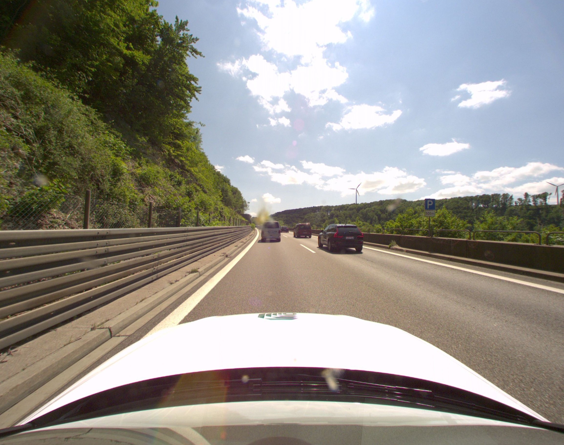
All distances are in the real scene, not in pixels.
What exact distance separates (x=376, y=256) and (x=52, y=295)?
1169 cm

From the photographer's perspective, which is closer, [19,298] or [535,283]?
[19,298]

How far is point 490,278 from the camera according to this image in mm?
6675

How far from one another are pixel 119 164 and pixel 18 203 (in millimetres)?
3008

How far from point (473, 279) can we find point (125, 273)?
8.64 meters

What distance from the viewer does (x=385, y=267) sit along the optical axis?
856 cm

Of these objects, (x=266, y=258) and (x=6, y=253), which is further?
(x=266, y=258)

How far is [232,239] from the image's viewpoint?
1818 centimetres

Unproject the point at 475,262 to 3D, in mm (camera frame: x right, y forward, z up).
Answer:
(6947, 8748, -1432)

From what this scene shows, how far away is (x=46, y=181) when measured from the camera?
6.22 m

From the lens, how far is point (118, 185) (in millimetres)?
8782

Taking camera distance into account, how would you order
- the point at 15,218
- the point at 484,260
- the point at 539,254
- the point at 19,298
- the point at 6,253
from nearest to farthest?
the point at 6,253 → the point at 19,298 → the point at 15,218 → the point at 539,254 → the point at 484,260

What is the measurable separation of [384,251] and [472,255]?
4407 mm

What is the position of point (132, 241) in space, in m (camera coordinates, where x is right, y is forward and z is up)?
(-3.19, 4.92, -0.40)

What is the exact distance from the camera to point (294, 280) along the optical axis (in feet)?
21.9

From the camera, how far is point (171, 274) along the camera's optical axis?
21.9ft

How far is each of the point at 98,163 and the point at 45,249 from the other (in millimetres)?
6274

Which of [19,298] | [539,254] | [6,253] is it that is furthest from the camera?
[539,254]

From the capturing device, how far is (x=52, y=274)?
122 inches

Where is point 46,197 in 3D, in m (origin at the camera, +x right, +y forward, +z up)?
(-6.07, 5.89, 0.63)

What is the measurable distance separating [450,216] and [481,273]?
1456 centimetres

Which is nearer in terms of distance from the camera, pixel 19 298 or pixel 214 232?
pixel 19 298

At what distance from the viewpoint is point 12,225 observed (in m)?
5.04
